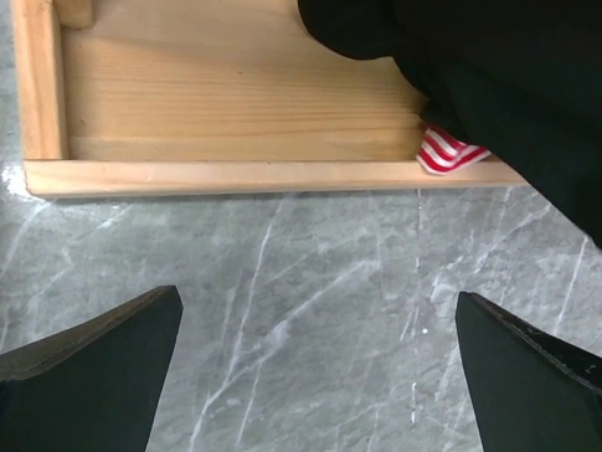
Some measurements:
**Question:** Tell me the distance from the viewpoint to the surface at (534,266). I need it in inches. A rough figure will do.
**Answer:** 17

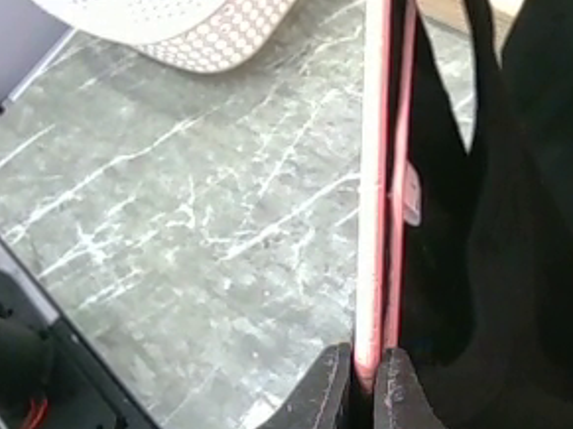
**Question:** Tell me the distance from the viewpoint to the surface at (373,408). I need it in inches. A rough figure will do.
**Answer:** 5

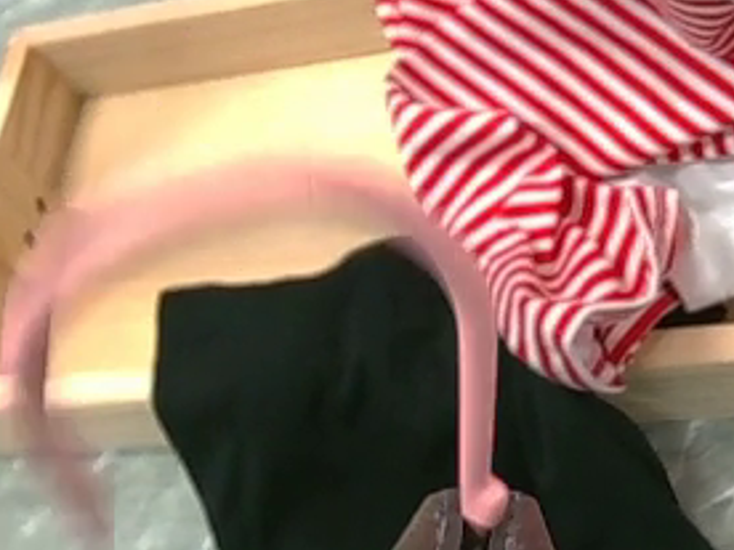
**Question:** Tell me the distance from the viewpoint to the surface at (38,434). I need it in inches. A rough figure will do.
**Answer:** 20

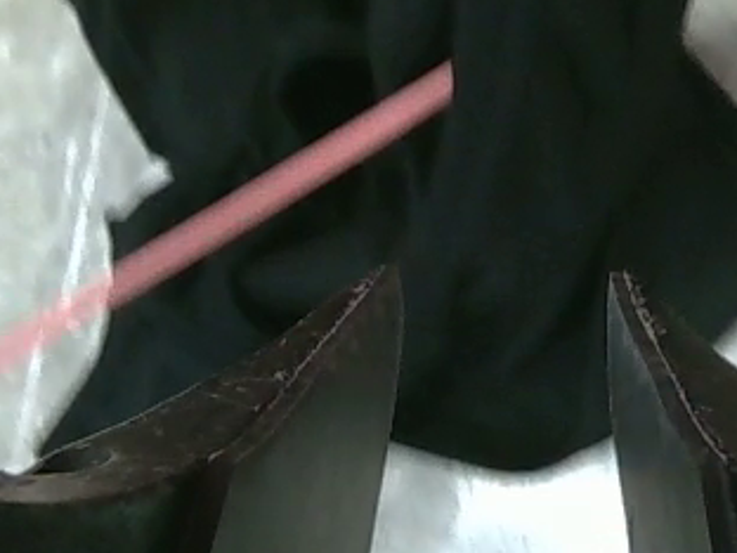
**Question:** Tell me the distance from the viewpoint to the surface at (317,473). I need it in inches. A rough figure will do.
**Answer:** 4

